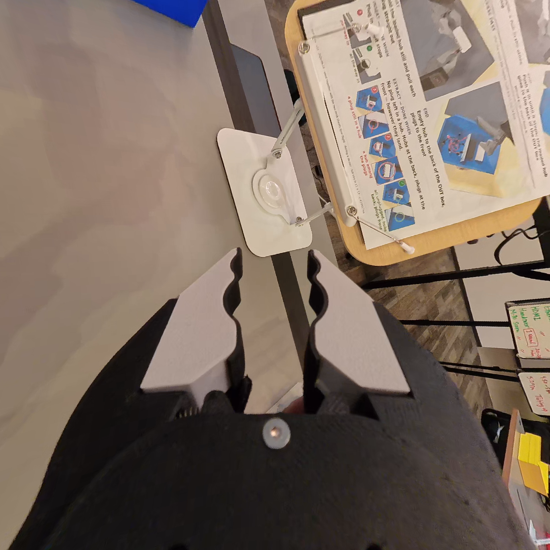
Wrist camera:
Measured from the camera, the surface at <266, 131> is 456 millimeters away.
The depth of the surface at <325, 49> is 270 millimeters.
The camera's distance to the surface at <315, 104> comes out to 261 millimeters.
